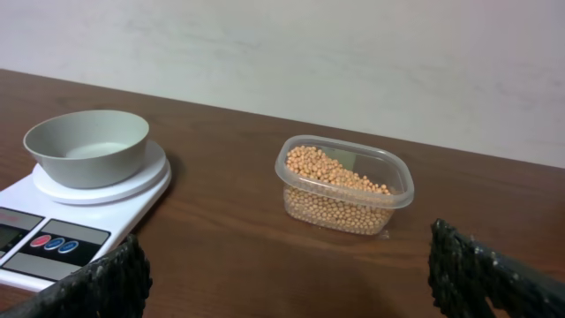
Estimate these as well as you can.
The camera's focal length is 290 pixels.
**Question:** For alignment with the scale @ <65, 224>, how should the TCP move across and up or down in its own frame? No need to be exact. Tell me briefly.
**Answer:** Move the gripper 0.21 m left and 0.11 m down.

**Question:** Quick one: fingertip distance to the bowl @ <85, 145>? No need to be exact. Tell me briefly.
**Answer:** The bowl @ <85, 145> is 0.37 m away.

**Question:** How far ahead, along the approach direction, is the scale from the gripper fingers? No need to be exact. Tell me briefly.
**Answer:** Something like 0.15 m.

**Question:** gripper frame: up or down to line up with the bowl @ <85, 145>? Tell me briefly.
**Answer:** It's down.

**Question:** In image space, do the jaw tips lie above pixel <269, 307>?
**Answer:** Yes.

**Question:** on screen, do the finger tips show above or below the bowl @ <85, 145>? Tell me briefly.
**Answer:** In the 2D image, the finger tips are below the bowl @ <85, 145>.

